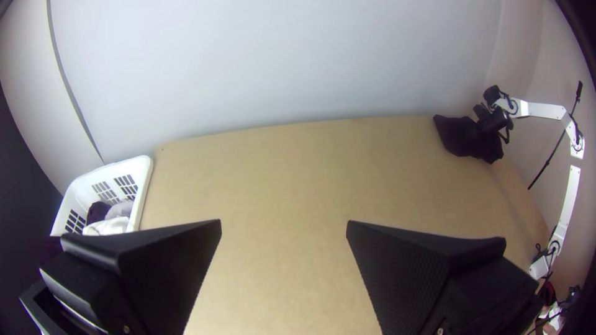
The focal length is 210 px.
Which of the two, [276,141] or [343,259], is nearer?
[343,259]

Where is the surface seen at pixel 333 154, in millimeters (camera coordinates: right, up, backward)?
(121, 41, -505)

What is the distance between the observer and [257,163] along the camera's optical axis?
0.487 metres

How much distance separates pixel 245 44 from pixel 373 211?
520 mm

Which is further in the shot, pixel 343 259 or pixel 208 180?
pixel 208 180

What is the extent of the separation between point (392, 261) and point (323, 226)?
1.033 feet

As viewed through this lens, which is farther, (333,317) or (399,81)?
(399,81)

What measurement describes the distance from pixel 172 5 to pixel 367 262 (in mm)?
653

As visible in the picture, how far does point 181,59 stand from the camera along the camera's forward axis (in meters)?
0.495

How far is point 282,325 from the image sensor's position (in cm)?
25.3

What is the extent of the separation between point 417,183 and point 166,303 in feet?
1.711

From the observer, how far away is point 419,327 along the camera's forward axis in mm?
44

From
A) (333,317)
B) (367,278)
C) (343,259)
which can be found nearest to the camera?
(367,278)

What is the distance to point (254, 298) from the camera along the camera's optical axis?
284mm

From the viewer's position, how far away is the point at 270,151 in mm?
515

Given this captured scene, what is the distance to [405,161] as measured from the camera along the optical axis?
48.7 centimetres

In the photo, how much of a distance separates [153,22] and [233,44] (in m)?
0.251

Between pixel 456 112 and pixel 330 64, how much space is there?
2.401ft

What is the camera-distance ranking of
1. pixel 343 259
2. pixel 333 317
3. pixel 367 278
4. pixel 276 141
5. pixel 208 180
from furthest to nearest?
pixel 276 141, pixel 208 180, pixel 343 259, pixel 333 317, pixel 367 278

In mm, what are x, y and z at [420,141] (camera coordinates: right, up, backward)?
(417, 93, -549)

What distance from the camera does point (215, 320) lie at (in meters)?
0.255

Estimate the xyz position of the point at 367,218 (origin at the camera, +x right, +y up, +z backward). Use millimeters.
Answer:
(160, -89, -379)

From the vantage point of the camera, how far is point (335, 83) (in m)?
0.622
